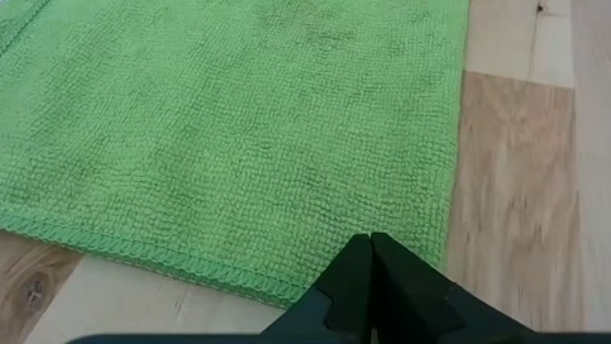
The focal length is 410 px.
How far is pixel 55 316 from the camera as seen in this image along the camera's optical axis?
0.355 ft

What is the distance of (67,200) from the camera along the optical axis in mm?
127

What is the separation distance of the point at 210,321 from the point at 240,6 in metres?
0.132

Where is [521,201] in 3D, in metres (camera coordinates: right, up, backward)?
(0.066, -0.009, -0.121)

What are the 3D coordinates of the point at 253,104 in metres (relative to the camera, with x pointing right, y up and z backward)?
(-0.018, 0.024, -0.145)

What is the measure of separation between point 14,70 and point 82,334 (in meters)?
0.113

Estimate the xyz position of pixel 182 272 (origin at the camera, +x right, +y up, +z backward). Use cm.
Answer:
(-3.3, -2.7, -11.2)

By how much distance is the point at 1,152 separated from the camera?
13.8cm

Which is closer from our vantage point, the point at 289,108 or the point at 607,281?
the point at 607,281

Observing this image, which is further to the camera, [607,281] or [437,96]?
[437,96]

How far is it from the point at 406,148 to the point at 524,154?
0.040 m

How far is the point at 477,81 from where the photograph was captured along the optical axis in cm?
15.1

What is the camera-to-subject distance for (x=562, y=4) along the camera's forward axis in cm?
17.5

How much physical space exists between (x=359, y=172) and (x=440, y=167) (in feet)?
0.083

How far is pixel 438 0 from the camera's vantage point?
0.576ft

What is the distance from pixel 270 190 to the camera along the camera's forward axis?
125 millimetres

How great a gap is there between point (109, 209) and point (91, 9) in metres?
0.108

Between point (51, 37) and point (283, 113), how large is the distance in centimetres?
10.7

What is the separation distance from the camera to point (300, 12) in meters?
0.174

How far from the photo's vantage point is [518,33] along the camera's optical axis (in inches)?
6.52

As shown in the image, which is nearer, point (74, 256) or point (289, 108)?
point (74, 256)
